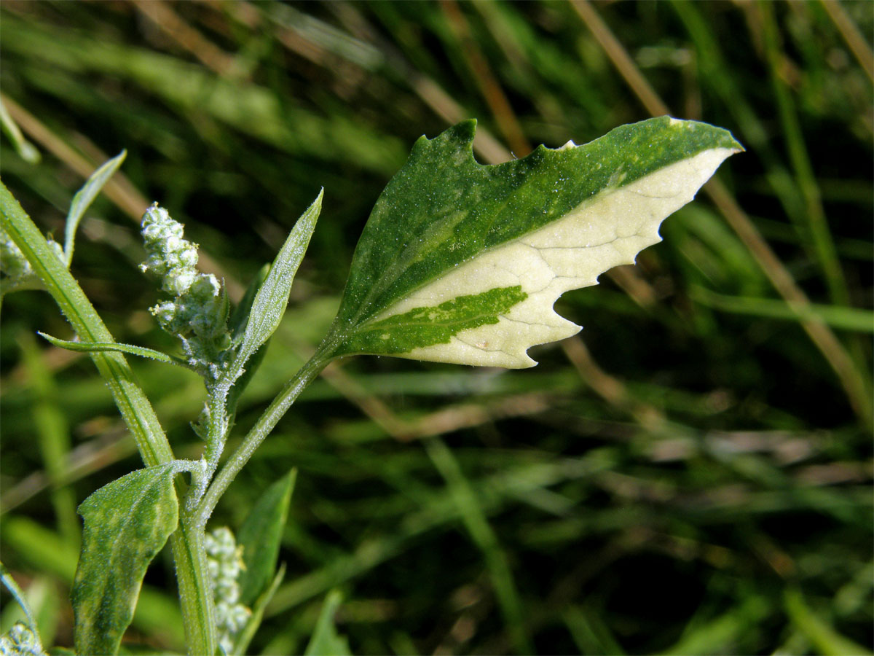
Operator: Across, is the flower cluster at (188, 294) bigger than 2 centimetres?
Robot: no
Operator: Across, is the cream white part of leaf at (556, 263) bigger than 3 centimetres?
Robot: no
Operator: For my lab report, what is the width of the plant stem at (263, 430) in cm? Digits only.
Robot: 0.2
